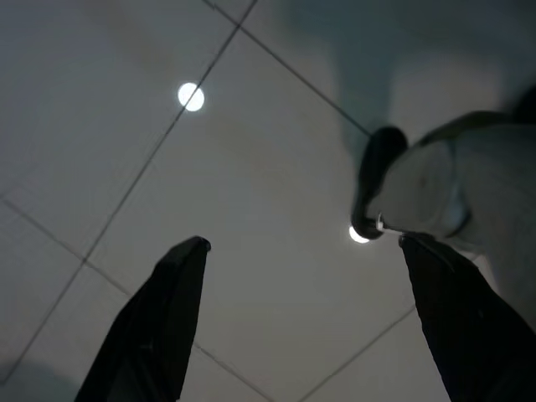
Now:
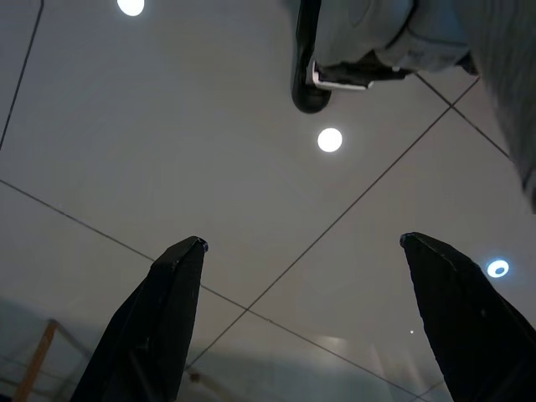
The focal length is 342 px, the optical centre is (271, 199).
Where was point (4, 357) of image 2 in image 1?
out of view
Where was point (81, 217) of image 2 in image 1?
hidden
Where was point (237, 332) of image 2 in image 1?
out of view
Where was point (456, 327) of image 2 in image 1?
on the gripper
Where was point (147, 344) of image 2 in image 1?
on the gripper
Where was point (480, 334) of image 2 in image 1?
on the gripper
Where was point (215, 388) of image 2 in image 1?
out of view
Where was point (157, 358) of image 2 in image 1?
on the gripper
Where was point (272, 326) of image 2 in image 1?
out of view
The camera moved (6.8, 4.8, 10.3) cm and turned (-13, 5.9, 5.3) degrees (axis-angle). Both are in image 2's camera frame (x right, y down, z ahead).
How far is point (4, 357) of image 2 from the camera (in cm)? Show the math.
Match in image 1: out of view, so can't triangulate
Estimated depth ≈ 84.4 cm
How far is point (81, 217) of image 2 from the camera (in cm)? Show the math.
Match in image 1: hidden, so can't triangulate
Estimated depth ≈ 66.4 cm
